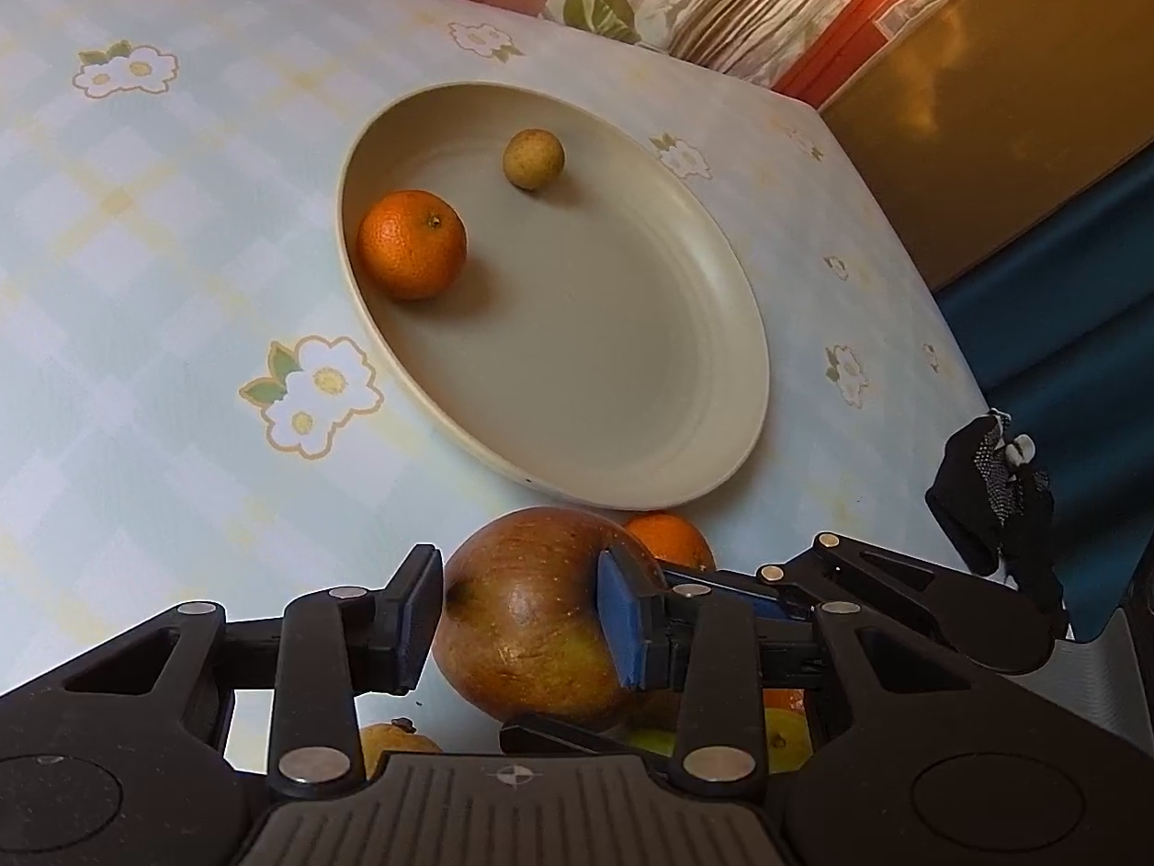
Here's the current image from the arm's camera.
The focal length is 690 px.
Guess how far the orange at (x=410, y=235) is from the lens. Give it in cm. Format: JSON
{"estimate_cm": 21.6}

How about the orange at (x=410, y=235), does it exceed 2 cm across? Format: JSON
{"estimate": true}

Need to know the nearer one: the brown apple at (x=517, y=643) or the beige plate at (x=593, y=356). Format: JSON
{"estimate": "brown apple"}

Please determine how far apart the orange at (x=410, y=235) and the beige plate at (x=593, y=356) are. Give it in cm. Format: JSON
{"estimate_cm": 9.4}

